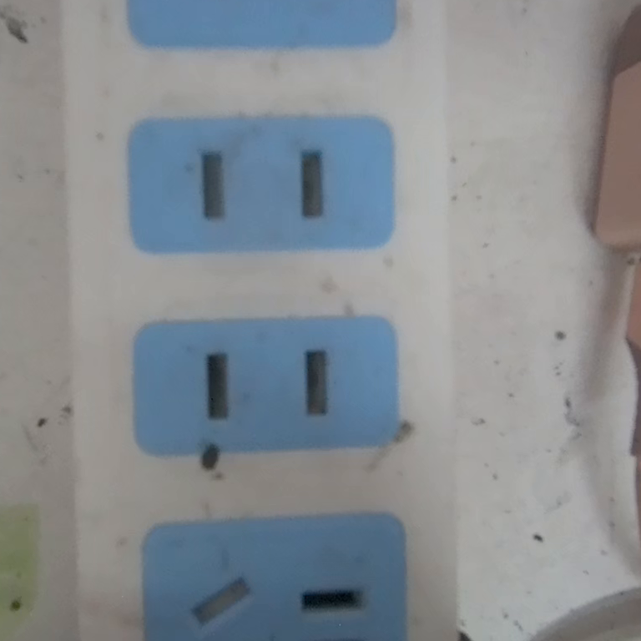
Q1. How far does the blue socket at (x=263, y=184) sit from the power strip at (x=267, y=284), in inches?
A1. 0.5 in

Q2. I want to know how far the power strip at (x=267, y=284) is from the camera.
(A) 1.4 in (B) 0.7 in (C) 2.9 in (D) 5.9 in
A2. C

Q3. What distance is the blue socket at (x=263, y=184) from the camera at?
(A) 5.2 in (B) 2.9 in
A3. B

